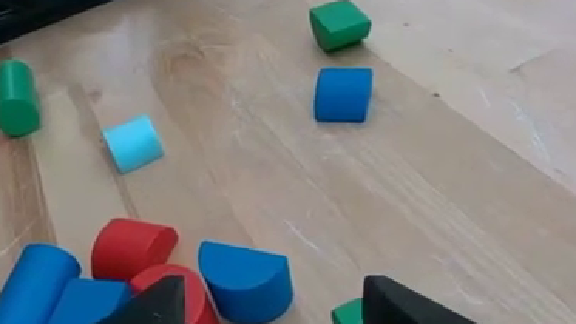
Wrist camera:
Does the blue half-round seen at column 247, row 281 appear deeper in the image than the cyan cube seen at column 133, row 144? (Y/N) N
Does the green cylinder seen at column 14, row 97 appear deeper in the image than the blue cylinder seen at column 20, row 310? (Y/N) Y
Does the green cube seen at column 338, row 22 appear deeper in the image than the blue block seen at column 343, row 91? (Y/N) Y
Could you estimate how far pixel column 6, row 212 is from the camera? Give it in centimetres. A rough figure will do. approximately 29 centimetres
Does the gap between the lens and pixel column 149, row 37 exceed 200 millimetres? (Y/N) Y
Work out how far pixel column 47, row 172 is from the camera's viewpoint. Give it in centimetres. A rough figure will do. approximately 31 centimetres
